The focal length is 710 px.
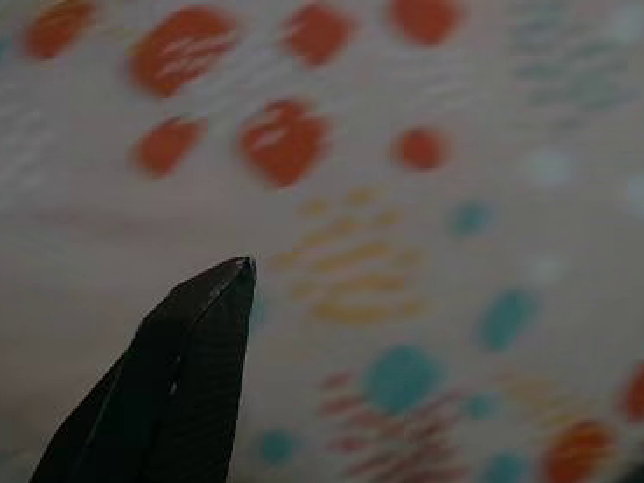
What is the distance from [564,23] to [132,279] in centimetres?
21.5

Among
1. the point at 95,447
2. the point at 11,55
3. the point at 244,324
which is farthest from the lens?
the point at 11,55

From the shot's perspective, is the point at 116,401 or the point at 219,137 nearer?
the point at 116,401

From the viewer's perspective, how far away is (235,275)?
10.8 centimetres

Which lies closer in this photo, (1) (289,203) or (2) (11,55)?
(1) (289,203)

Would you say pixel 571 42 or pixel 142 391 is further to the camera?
pixel 571 42

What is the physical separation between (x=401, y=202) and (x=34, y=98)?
16.2cm

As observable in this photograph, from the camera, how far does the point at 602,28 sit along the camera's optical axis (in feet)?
0.99

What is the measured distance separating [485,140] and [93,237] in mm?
165

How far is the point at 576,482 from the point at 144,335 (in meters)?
0.28

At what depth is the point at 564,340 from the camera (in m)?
0.29

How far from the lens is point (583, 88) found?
0.30m

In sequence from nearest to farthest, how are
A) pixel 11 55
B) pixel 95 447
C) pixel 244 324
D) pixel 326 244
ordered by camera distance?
1. pixel 95 447
2. pixel 244 324
3. pixel 326 244
4. pixel 11 55

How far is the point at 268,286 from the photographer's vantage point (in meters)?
0.29

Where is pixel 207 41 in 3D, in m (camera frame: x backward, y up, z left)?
(-0.306, 0.086, 0.049)

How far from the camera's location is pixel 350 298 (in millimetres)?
290

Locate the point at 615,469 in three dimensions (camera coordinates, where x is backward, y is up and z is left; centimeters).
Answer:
(-31.7, -10.3, -13.2)

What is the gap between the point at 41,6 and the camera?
0.34 meters

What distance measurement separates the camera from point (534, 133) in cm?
29.2

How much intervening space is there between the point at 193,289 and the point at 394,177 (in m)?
0.20

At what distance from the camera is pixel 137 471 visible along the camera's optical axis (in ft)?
0.23

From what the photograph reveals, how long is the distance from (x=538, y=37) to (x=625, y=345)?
139 mm

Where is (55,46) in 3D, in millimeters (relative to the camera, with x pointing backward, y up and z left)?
(-320, 86, 116)
